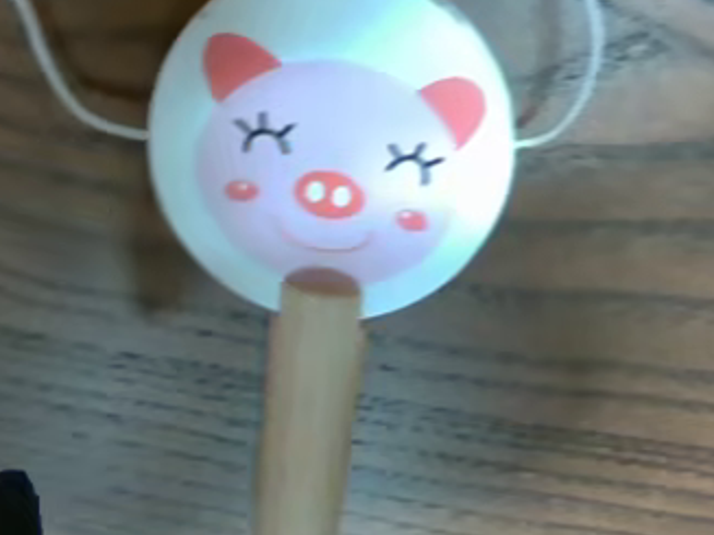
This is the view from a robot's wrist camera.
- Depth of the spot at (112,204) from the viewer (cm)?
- 11.6 cm or so.
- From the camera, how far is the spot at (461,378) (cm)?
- That's 13.0 cm.
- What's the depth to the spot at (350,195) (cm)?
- Roughly 10.3 cm.
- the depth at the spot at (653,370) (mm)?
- It's about 129 mm away.
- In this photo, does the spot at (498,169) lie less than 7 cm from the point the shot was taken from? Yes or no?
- No
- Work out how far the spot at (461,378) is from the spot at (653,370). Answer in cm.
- ~3.6 cm
